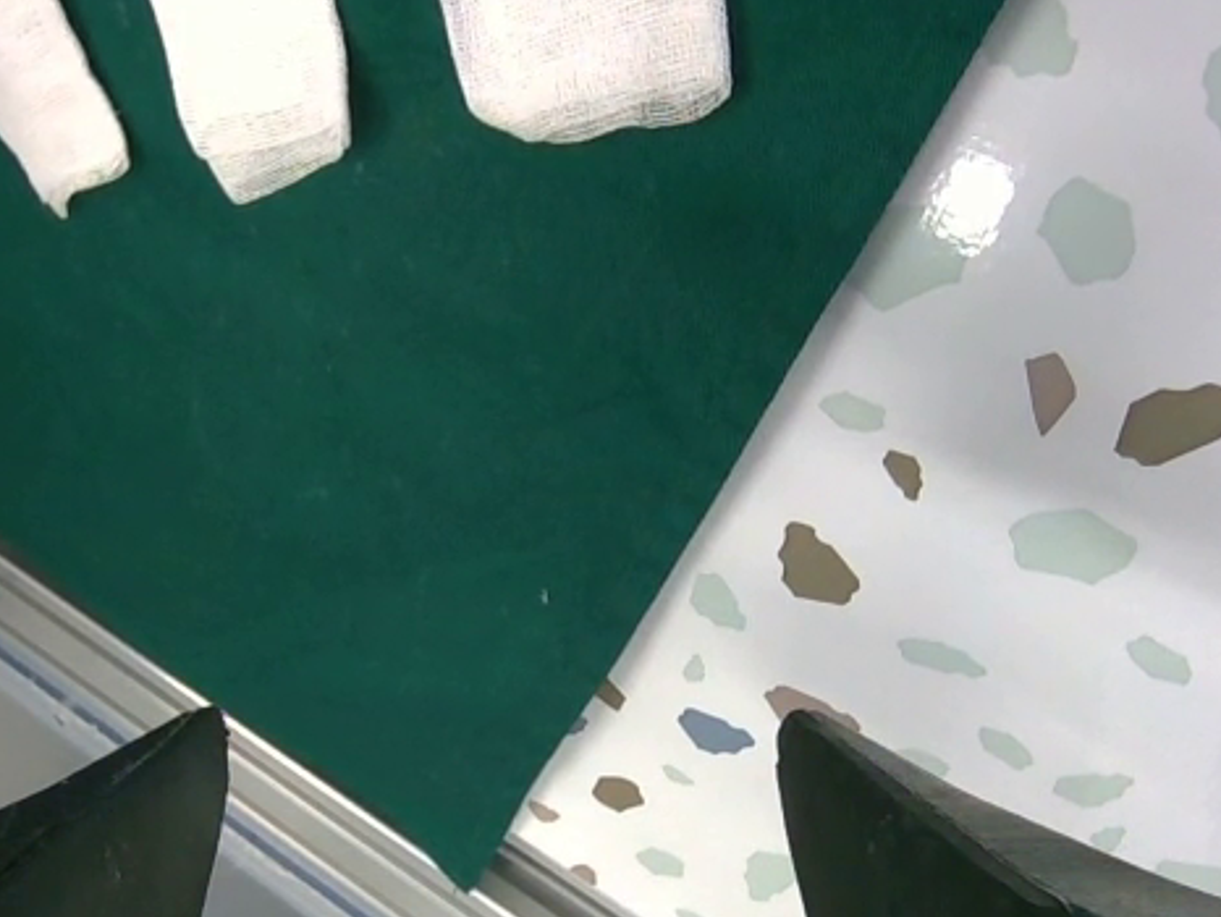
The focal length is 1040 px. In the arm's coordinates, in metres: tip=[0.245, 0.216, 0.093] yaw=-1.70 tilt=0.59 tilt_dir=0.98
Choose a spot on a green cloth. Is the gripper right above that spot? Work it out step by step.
Green cloth: pixel (370, 441)
Where the gripper would land: (716, 492)
Offset right in the picture ≈ -0.088 m
Offset up in the picture ≈ -0.011 m, ignoring height (the point only appears above the landing spot because of the viewpoint)
Picture right, in the arm's axes = (cos(yaw), sin(yaw)) = (cos(-1.70), sin(-1.70)) = (-0.129, -0.992)
Picture up, in the arm's axes = (-sin(yaw), cos(yaw)) = (0.992, -0.129)
Move = offset right · picture right + offset up · picture up = -0.088 · (-0.129, -0.992) + (-0.011) · (0.992, -0.129) = (0.000, 0.089) m
New position = tip + move = (0.245, 0.216) + (0.000, 0.089) = (0.245, 0.305) m
Distance to move = √(0.000² + 0.089²) = 0.089 m
Lined up (within 0.02 m)? 0.089 ≥ 0.02, so no
